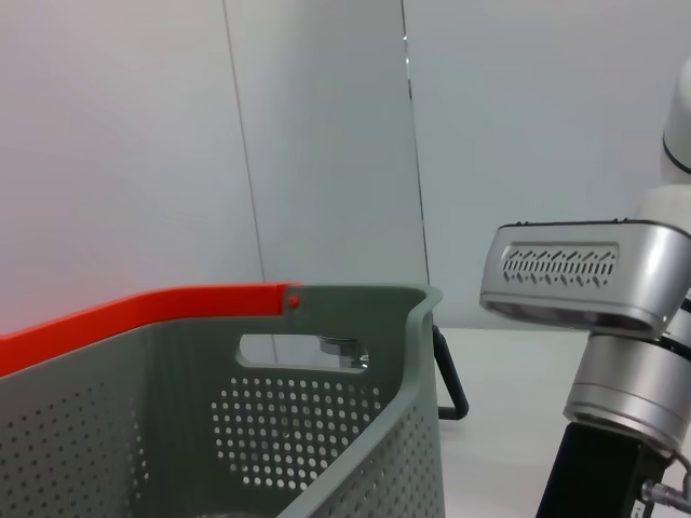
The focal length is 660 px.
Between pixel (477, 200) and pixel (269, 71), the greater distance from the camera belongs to pixel (477, 200).
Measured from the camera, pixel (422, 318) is 0.348 metres away.
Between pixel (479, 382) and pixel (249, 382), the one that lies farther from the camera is pixel (479, 382).
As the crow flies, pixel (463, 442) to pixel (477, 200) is 0.434 metres.
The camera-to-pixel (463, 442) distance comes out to 0.613 metres.
